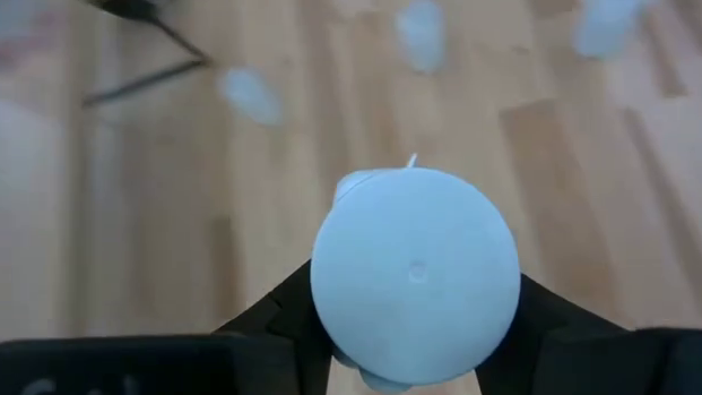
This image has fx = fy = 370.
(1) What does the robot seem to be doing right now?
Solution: It seems to be holding a round, pale object between its fingers above a wooden surface.
(2) Guess how far point [433, 129] is from the lens.
Solution: 33.1 centimetres
(3) Estimate depth: point [85, 96].
Solution: 47.5 centimetres
(4) Depth-wise, which is further back, the spot at [414, 277] or point [676, 157]?
Solution: point [676, 157]
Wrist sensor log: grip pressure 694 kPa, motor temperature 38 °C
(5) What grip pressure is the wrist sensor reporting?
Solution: The reported grip pressure is 694 kPa.
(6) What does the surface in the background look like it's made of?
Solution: It looks like it's made of wood, with strips of lighter and darker grain.
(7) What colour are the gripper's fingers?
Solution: The gripper's fingers are black.
(8) Find the distance between point [172, 375] and the camera.
Solution: 3.7 centimetres
